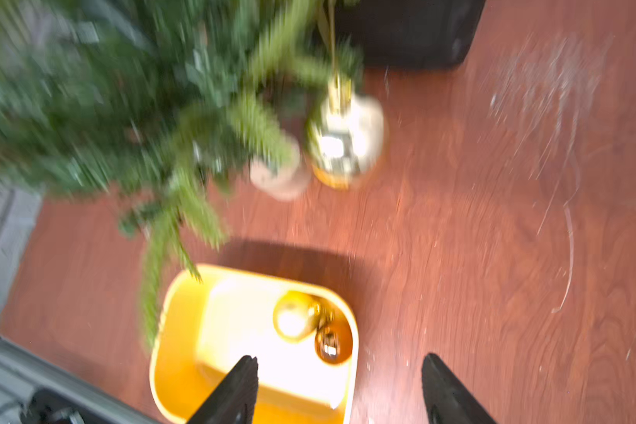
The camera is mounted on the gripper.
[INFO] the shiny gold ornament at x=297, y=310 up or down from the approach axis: down
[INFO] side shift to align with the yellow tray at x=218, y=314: left by 17.6 cm
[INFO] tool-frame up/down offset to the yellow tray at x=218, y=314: down by 18.6 cm
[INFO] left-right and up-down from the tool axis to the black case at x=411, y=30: right by 7.8 cm, up by 13.8 cm
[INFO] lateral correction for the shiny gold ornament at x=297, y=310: left by 5.0 cm
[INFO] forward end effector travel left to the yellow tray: 21.3 cm
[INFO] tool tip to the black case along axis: 29.4 cm
